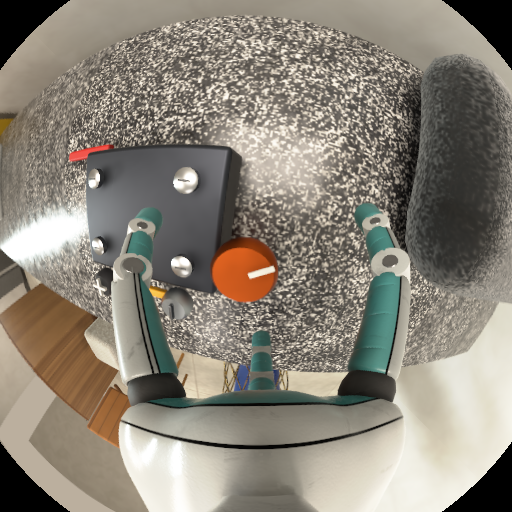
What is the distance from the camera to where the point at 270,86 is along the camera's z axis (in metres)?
0.24

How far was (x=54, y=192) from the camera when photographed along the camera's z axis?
337 millimetres

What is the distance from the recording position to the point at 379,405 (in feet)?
0.10

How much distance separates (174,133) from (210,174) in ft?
0.56

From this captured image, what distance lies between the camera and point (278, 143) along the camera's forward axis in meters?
0.28

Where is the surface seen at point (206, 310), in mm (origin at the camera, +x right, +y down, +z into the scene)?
(-118, 129, 430)

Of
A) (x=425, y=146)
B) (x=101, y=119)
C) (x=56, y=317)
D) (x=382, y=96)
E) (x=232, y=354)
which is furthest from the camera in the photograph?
(x=56, y=317)

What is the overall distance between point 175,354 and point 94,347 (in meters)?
0.96

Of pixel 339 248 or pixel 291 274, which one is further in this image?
pixel 291 274

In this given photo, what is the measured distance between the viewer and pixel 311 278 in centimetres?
37.7

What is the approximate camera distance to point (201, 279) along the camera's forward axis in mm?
281

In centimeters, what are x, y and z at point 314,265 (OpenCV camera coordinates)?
(11.6, 1.9, 36.6)

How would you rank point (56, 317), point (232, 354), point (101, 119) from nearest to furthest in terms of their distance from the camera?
point (101, 119) → point (232, 354) → point (56, 317)

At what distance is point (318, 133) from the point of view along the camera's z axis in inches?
10.68

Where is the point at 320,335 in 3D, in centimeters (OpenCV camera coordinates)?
(16.4, 20.2, 43.7)

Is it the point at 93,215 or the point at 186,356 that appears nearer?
the point at 93,215

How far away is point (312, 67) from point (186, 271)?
1.385ft

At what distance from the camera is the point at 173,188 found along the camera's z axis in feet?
0.76

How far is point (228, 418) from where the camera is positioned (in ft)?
0.07

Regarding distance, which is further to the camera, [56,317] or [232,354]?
[56,317]

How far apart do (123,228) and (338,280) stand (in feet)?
1.38

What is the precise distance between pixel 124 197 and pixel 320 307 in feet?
1.44

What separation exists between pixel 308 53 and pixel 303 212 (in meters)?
0.33
